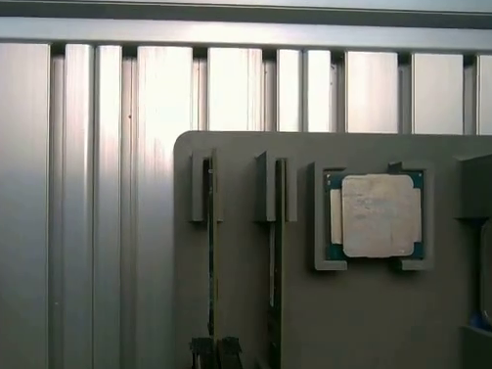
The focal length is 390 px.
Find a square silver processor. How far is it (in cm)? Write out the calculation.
Pixel: (381, 204)
Opposite edges: (376, 174), (376, 257)
Apparent span = 257 - 174 = 83 px
Physical span ≈ 4.3 cm
Depth = focal length · physical span / apparent span = 390 · 4.3 / 83 = 20.2 cm
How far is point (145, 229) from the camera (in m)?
0.214
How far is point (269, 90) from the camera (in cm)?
22.1
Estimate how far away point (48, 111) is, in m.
0.213
